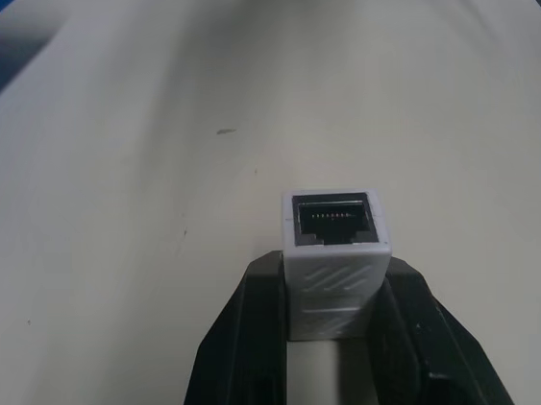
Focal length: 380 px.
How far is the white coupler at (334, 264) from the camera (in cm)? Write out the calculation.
True span: about 2.0 cm
Opposite edges: (285, 266), (389, 263)
Span in the image = sqrt((389 - 285)^2 + (266 - 263)^2) = 104 px
Depth = focal length * true span / span in the image = 380 * 2.0 / 104 = 7.3 cm
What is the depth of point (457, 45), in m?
0.19
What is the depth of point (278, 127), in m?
0.15
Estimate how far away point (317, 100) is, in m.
0.16
